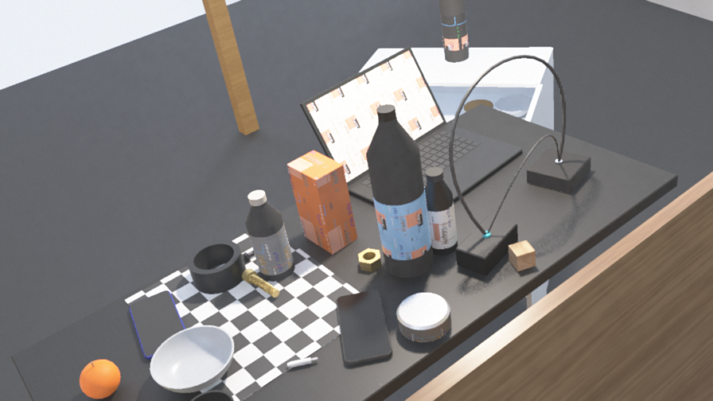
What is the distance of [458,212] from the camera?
4.565 ft

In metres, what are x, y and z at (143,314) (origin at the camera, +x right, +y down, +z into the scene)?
(-0.380, 0.204, 1.271)

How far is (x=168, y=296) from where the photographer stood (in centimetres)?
130.3

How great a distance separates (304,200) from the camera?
133.0 centimetres

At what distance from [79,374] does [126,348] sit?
84mm

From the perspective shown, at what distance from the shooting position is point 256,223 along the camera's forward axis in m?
1.24

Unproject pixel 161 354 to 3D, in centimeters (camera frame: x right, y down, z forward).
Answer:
(-31.3, 24.7, 114.3)

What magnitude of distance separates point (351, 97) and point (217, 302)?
0.54 m

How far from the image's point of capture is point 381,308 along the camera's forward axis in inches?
46.64

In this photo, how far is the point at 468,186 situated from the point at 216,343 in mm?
593

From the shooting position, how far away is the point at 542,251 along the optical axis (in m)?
1.26

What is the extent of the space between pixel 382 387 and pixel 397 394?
1184mm

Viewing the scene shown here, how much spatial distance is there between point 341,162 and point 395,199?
36.9 cm

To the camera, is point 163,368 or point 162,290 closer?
point 163,368

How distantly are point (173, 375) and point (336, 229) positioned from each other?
0.39 meters

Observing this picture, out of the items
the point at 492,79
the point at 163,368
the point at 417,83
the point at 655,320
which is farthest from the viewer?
the point at 492,79

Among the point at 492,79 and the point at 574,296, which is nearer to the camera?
the point at 574,296

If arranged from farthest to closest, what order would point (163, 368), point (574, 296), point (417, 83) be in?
1. point (417, 83)
2. point (163, 368)
3. point (574, 296)

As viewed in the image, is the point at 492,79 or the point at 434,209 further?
the point at 492,79

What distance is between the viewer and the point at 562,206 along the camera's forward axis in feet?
4.44

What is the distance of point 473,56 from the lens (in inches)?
87.38

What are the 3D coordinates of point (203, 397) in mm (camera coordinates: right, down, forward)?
(-207, 266, 961)

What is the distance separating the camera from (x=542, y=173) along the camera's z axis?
1.40 m
